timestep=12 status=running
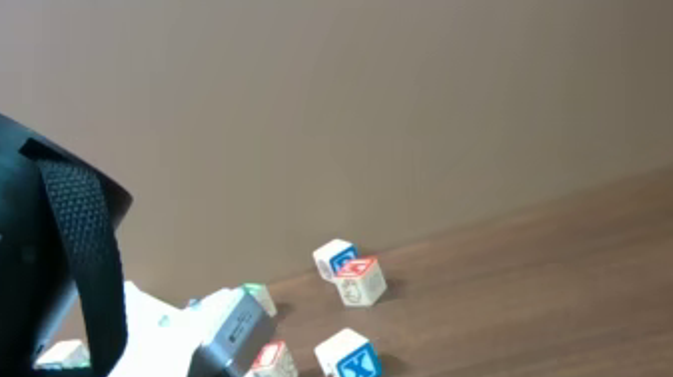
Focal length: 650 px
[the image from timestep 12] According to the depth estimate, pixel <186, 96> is 61 cm from the camera.
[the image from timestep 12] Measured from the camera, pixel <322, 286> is 61 cm away.
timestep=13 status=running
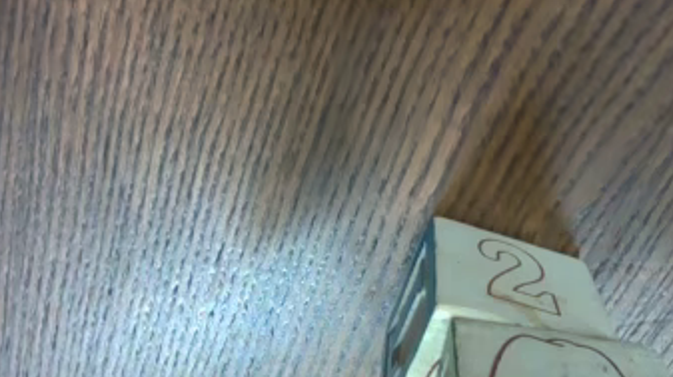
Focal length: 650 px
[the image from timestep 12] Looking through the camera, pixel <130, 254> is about 67 cm away.
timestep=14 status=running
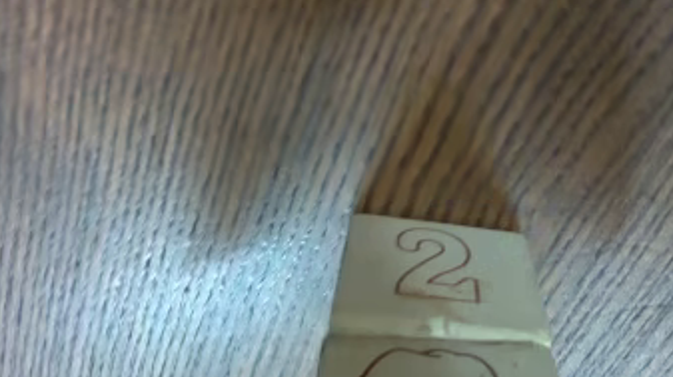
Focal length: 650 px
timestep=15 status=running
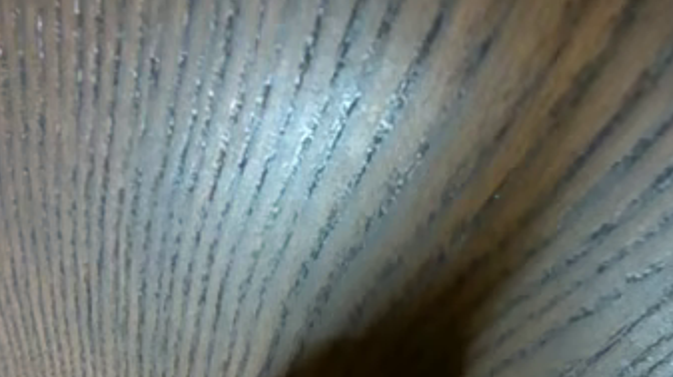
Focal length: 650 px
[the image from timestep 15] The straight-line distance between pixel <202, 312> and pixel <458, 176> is 5 cm.
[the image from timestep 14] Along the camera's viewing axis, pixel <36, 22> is 11 cm out.
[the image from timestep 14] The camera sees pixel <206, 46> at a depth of 10 cm.
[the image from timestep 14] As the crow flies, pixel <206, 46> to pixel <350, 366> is 5 cm.
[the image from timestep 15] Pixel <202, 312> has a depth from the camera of 9 cm.
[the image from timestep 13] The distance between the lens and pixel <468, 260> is 10 cm.
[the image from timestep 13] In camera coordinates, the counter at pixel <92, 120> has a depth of 12 cm.
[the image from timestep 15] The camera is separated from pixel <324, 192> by 7 cm.
